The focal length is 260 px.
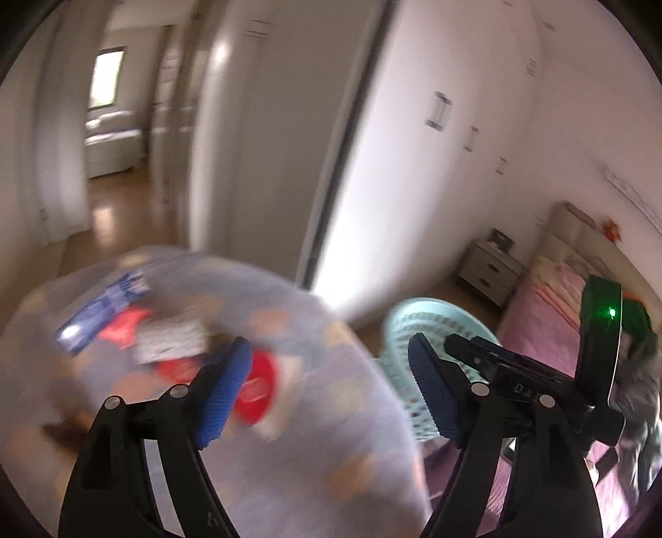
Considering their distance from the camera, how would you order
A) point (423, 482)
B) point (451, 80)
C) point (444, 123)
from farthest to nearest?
point (444, 123) → point (451, 80) → point (423, 482)

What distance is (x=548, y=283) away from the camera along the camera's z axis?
1.173 meters

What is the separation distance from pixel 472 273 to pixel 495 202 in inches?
27.18

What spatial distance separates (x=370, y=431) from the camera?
232 mm

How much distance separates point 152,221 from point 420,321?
2181 mm

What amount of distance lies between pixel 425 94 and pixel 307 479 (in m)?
0.855

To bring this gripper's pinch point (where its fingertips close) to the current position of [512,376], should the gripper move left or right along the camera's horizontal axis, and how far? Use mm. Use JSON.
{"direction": "right", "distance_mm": 120}

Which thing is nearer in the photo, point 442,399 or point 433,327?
point 442,399

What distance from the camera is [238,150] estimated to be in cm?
89.9

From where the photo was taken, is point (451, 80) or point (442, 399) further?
point (451, 80)

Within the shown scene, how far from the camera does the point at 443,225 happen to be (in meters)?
1.263

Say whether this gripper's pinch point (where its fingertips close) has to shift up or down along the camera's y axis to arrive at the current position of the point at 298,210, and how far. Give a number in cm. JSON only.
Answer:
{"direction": "up", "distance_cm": 21.0}

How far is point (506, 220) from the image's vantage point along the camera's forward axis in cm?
187.1

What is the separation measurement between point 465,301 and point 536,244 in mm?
900

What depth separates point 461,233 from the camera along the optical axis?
62.76 inches

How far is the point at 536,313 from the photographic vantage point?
100.1cm

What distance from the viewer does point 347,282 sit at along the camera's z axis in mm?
894

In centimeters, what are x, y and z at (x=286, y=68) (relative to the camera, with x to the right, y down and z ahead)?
(-13.6, -63.9, 59.2)

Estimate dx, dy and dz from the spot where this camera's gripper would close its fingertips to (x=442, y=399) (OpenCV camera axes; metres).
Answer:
(0.039, 0.009, -0.056)

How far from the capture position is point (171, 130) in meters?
1.571

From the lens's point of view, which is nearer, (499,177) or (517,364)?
(517,364)

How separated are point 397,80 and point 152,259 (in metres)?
0.637

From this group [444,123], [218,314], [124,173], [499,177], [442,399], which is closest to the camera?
[442,399]

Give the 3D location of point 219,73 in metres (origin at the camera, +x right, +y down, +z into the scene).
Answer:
(-0.402, -0.724, 0.643)

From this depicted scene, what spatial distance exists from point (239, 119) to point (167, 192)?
163.7cm

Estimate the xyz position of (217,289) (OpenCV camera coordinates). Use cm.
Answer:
(-15.6, 2.2, 32.7)

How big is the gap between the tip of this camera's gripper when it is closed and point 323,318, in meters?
0.218
